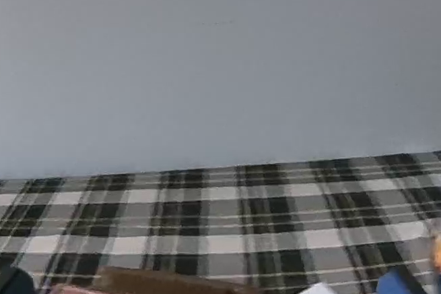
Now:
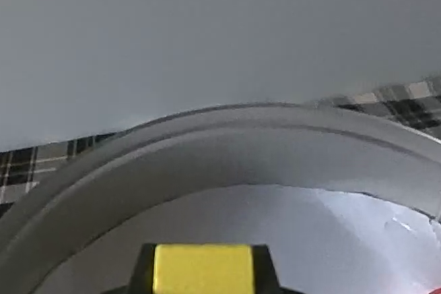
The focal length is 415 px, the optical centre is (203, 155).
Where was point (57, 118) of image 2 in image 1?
[369, 137]
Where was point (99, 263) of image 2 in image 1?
out of view
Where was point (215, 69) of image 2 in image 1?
out of view
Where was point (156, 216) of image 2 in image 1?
out of view
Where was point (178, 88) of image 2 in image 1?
out of view
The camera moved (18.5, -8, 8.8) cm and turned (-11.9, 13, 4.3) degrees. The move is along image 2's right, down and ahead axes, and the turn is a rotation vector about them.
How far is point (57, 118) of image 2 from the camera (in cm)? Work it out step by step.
Match in image 1: (369, 137)
Lens distortion: too large to triangulate
Depth by eye ~ 31.4 cm
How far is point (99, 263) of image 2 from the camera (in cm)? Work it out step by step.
Match in image 1: out of view, so can't triangulate
Depth by eye ~ 21.1 cm
